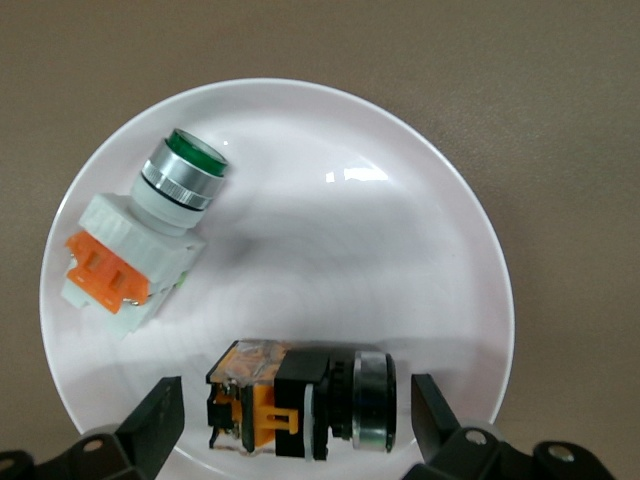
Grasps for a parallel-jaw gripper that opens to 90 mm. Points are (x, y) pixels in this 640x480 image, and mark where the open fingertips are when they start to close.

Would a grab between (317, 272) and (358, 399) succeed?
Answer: No

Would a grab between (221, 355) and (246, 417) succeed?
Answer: No

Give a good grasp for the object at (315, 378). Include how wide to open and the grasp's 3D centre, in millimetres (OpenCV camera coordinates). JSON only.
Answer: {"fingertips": [[284, 297], [334, 464]], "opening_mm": 73, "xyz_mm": [-5, 57, 156]}

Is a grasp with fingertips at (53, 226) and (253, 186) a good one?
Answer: Yes

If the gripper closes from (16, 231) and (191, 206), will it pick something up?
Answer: No

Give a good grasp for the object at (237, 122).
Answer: [[62, 184], [248, 216]]

